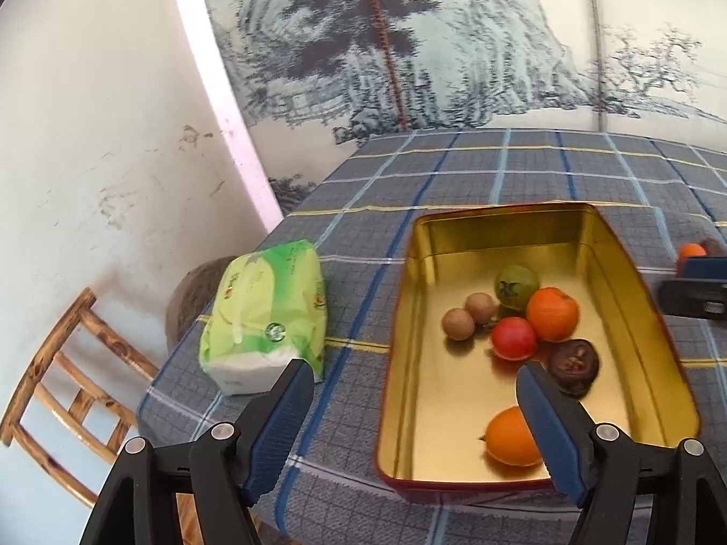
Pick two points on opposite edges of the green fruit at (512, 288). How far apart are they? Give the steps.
Real size: about 3.5 cm
Edges: (502, 304), (527, 268)
Apparent size = sqrt((527 - 502)^2 + (304 - 268)^2) = 44 px
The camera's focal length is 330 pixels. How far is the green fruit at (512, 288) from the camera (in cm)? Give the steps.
Distance = focal length * real size / apparent size = 330 * 3.5 / 44 = 26.2 cm
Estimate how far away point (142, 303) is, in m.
0.651
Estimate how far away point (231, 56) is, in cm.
68.2
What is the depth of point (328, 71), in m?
0.702
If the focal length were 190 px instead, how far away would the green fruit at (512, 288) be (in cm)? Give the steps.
Distance = focal length * real size / apparent size = 190 * 3.5 / 44 = 15.1 cm
